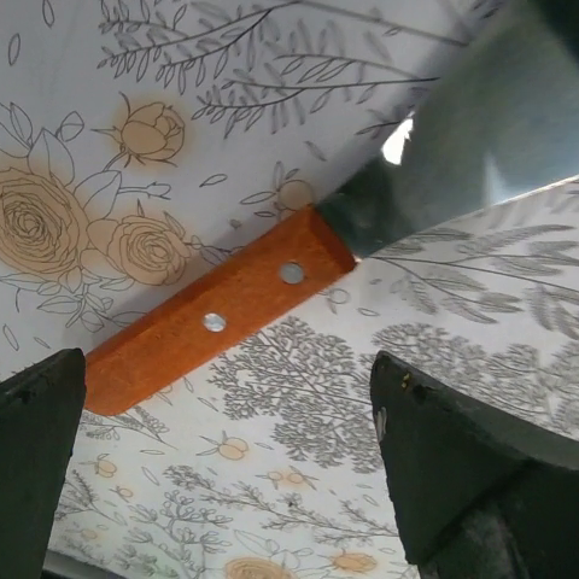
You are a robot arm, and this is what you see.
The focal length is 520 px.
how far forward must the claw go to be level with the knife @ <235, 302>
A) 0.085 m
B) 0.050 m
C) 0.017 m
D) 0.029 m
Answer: C) 0.017 m
